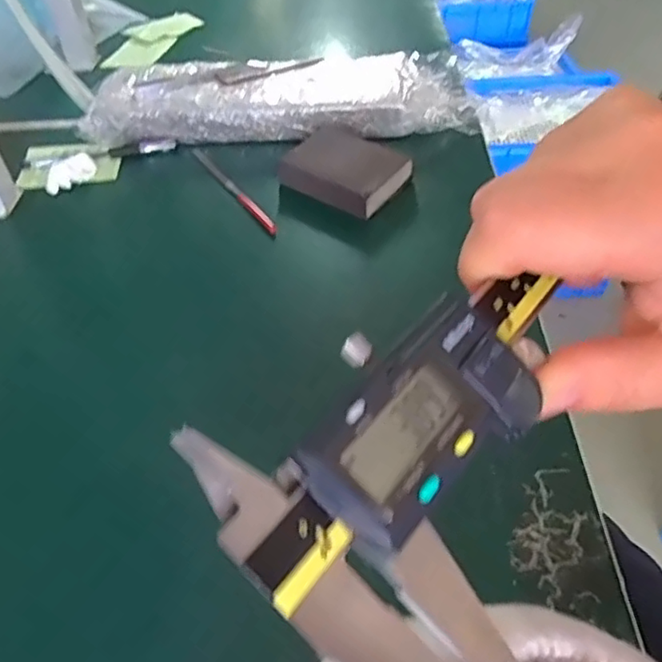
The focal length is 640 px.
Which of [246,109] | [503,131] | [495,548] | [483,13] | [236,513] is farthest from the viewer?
[483,13]

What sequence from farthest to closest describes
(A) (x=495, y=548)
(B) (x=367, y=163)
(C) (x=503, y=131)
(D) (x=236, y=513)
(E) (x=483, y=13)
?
(E) (x=483, y=13) → (C) (x=503, y=131) → (B) (x=367, y=163) → (A) (x=495, y=548) → (D) (x=236, y=513)

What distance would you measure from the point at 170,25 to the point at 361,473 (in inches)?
32.62

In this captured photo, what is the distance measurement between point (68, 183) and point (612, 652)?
1.821ft

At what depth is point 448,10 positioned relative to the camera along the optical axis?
159.9 cm

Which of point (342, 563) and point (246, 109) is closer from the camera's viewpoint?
point (342, 563)

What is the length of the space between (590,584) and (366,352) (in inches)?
9.54

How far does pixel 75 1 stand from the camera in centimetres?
70.6

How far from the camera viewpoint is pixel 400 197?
53.5cm

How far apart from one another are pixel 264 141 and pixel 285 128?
2.6cm

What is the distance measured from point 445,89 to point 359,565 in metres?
0.58

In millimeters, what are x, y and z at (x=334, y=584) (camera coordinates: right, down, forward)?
(1, 48, 121)

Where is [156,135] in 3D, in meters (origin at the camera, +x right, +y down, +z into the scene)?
(-0.166, -0.185, 0.604)

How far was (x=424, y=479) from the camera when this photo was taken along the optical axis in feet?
0.42

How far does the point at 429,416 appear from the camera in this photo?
0.14m

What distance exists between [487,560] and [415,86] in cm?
43.1

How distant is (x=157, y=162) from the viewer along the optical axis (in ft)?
2.00

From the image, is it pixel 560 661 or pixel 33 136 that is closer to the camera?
pixel 560 661

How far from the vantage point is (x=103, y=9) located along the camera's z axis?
765 mm

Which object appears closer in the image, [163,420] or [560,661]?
[560,661]

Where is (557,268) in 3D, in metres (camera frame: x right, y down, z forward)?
(0.057, -0.016, 0.160)

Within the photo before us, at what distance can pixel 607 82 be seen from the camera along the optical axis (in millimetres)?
1342

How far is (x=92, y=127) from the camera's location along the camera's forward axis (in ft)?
1.99
